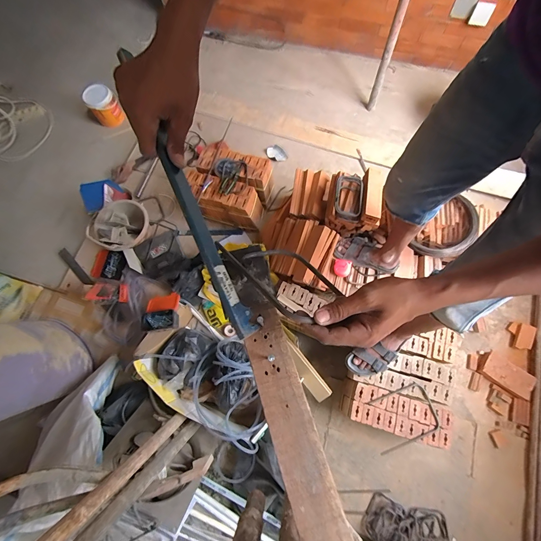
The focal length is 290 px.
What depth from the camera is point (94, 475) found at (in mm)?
711

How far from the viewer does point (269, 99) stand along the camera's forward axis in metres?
1.805

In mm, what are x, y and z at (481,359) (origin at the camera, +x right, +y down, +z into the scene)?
(912, 385, 1220)

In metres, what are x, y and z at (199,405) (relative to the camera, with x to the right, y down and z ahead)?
(-0.261, 0.502, 1.073)

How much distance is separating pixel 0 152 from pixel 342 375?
2.249m

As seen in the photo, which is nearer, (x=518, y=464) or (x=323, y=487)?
(x=323, y=487)

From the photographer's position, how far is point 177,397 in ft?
3.572

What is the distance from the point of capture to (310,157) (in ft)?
5.234

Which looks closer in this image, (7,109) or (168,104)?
(168,104)

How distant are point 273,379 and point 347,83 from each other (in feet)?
6.379

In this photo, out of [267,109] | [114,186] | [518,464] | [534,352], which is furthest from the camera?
[267,109]

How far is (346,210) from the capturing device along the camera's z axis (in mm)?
1120

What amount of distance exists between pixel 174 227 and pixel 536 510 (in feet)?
6.173

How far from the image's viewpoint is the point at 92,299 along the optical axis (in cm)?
131.0

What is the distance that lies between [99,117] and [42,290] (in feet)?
3.353

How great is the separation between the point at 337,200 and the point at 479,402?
3.376 feet

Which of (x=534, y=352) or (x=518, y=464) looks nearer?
(x=518, y=464)

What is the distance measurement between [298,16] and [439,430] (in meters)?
2.219

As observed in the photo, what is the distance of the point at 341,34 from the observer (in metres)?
1.741

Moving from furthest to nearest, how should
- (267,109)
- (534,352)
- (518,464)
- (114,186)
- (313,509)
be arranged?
1. (267,109)
2. (114,186)
3. (534,352)
4. (518,464)
5. (313,509)

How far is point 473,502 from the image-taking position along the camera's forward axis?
1.071 metres

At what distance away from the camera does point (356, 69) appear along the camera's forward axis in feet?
5.802

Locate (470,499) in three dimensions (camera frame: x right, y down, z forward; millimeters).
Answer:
(774, 884, 1075)
